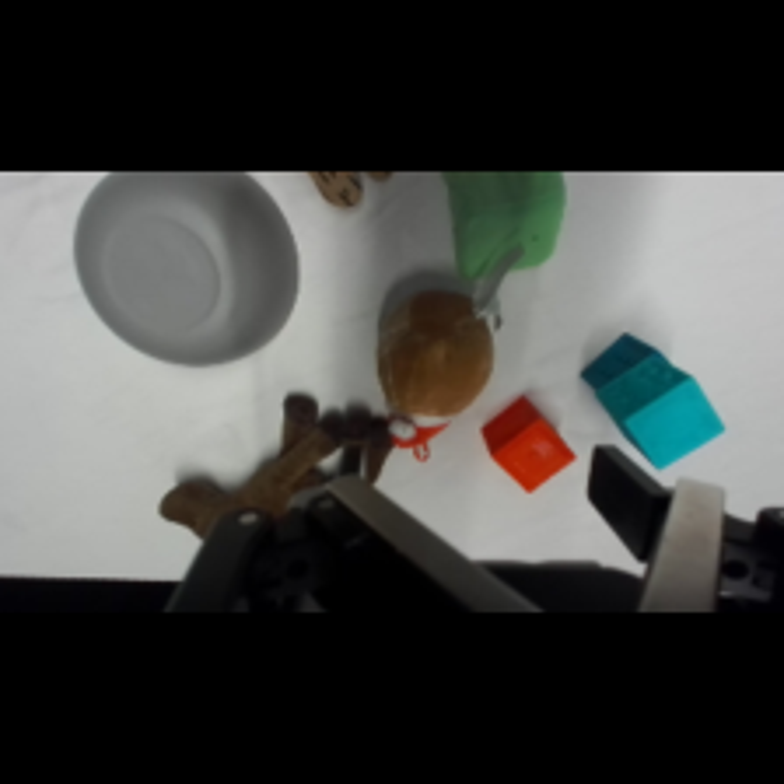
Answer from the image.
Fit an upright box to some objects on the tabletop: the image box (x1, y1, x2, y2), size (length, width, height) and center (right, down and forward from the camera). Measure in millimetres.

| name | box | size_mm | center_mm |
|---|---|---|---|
| gray bowl | [74, 172, 298, 368] | [146, 139, 65] | [-153, -93, 334] |
| brown plush toy | [378, 290, 494, 458] | [130, 88, 83] | [25, -22, 356] |
| teal block | [581, 336, 724, 469] | [73, 65, 90] | [214, 6, 367] |
| red cube | [483, 399, 574, 494] | [65, 56, 50] | [125, 47, 402] |

